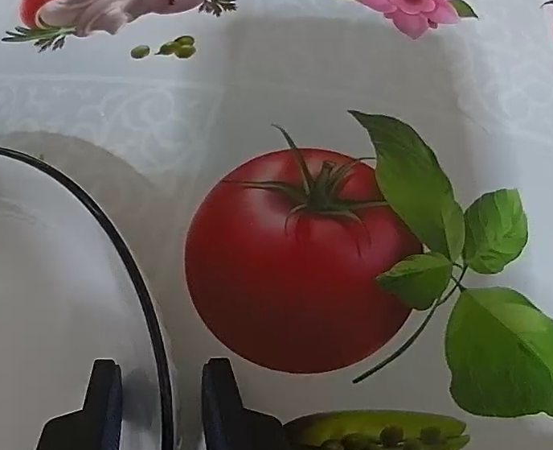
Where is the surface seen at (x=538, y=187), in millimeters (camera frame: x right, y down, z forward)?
(85, -12, 143)

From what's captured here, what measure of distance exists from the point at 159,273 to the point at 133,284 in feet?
0.048

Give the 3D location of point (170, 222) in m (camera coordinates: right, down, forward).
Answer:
(-0.032, -0.001, 0.148)

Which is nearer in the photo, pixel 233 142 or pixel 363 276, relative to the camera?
pixel 363 276

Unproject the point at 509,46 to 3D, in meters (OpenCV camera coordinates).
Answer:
(0.093, -0.067, 0.167)

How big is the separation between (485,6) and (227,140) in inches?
4.80

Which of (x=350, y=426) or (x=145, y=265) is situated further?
(x=145, y=265)

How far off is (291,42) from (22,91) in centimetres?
11.0

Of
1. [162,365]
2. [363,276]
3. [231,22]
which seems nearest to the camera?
[162,365]

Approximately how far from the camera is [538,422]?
116 mm

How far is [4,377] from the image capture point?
0.126 m

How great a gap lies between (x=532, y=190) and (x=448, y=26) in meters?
0.071

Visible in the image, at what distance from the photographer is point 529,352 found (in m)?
0.124

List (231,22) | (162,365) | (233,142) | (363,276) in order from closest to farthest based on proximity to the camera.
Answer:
(162,365) < (363,276) < (233,142) < (231,22)

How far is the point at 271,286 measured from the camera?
0.138m

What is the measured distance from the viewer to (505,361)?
12.4 cm

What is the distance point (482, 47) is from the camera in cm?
16.7

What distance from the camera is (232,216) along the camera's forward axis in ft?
0.483

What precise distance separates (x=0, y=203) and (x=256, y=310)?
0.287ft

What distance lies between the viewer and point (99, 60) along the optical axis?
0.180m

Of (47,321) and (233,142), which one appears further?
(233,142)

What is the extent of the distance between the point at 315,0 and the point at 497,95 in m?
0.078

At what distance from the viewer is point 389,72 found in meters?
0.164
